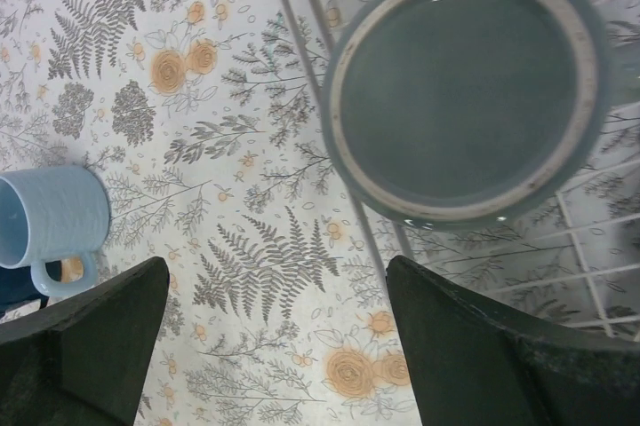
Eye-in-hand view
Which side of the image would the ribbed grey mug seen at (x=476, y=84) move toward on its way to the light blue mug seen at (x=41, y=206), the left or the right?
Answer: Left
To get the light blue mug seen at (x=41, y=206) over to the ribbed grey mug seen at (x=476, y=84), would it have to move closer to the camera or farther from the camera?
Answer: Closer
